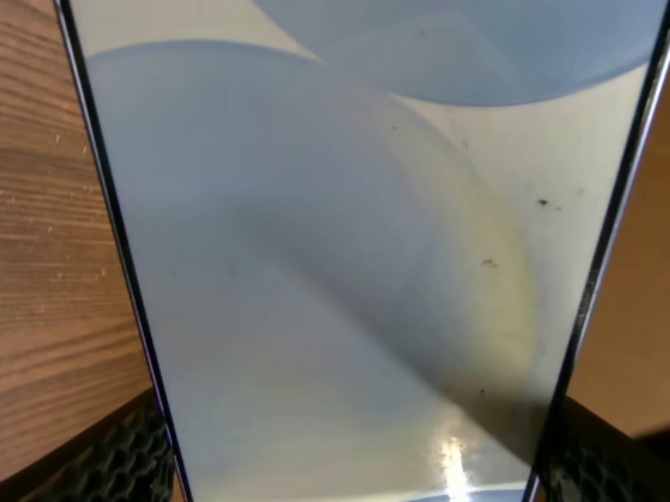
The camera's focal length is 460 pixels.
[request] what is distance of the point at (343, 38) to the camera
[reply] It's 0.057 metres away.
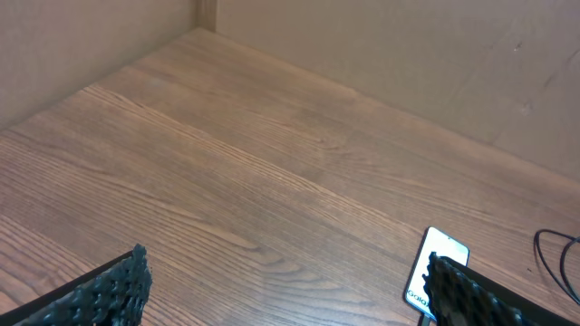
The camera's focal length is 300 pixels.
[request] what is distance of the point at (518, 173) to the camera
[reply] It's 0.702 metres away.
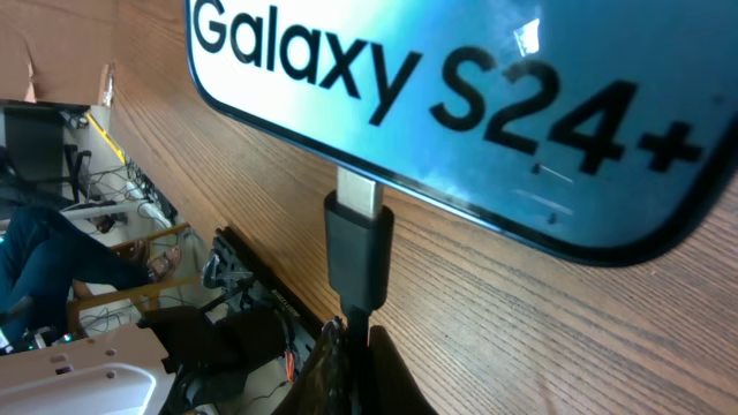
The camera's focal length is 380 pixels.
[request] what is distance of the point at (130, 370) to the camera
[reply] It's 0.260 metres away.
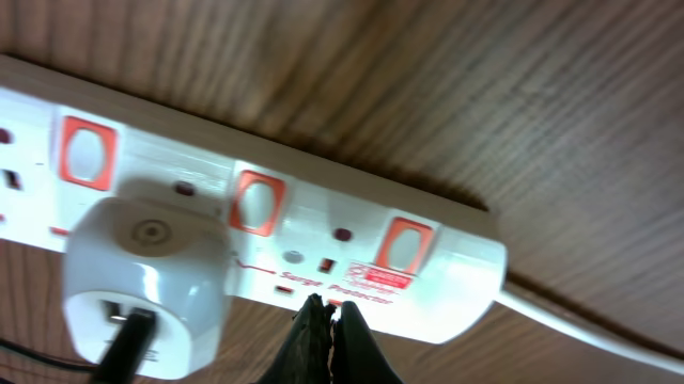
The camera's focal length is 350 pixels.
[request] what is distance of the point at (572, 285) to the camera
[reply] It's 0.174 metres away.
